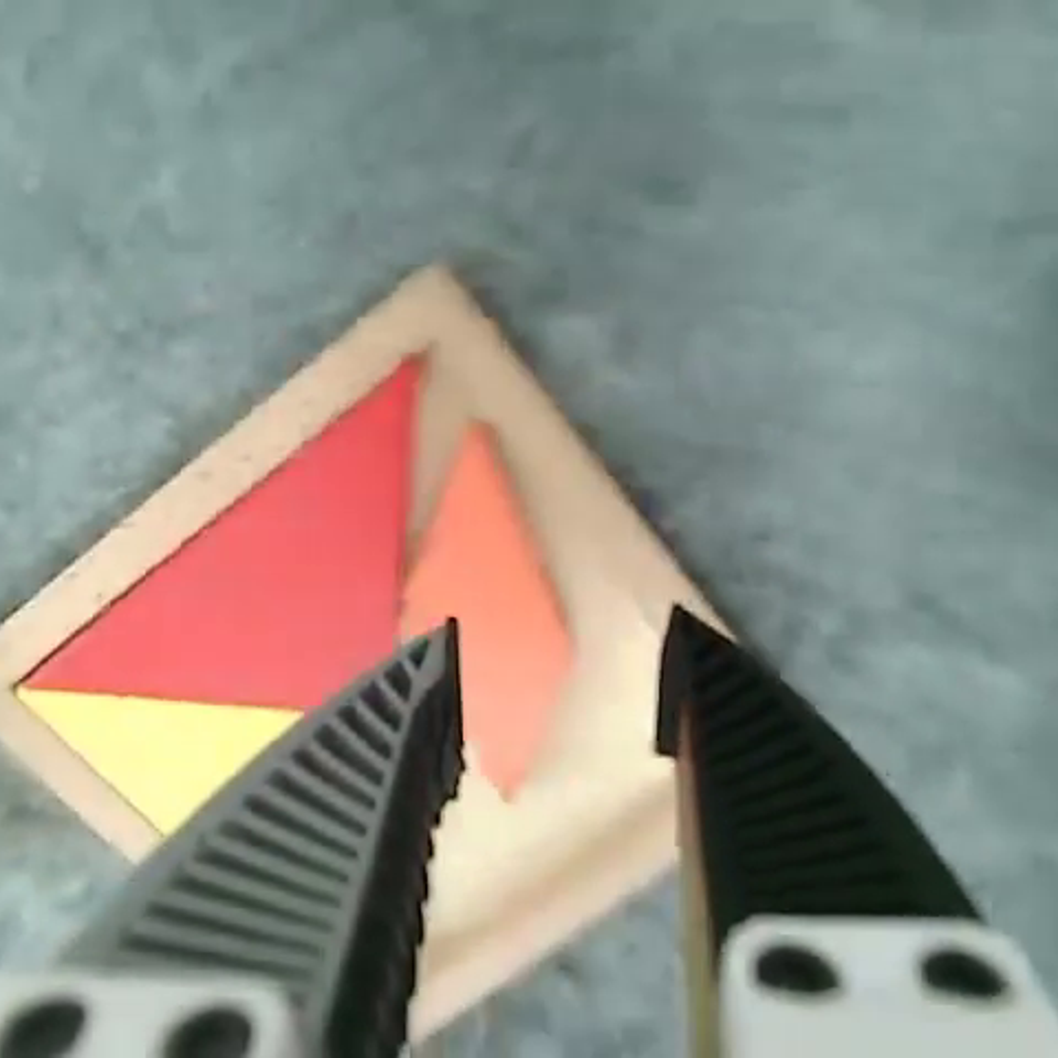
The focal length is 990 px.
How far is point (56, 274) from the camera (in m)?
0.182
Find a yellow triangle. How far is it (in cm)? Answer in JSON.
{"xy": [164, 750], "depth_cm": 20.0}
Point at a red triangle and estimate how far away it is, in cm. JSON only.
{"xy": [272, 607], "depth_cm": 19.2}
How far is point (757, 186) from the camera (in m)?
0.183
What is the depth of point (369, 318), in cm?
18.2
